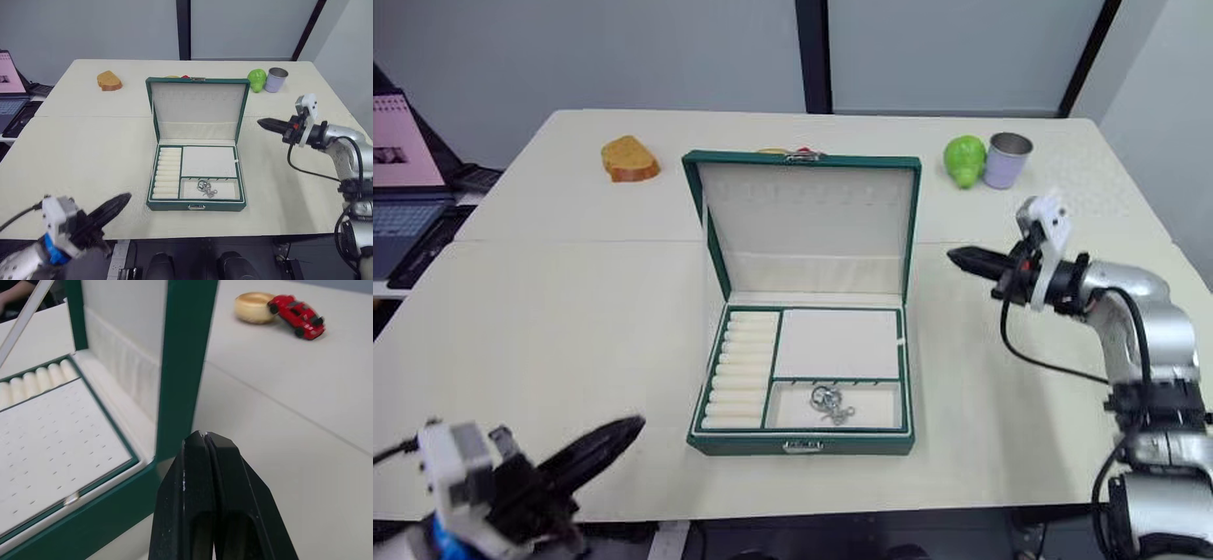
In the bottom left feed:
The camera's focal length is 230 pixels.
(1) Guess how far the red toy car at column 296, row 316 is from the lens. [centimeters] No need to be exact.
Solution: 36 centimeters
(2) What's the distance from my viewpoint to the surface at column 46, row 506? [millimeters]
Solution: 137 millimeters
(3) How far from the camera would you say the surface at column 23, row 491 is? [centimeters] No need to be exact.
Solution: 15 centimeters
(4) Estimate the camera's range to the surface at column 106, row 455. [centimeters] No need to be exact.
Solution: 16 centimeters
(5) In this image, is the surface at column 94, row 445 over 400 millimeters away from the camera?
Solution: No
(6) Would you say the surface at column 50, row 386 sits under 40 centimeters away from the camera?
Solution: Yes
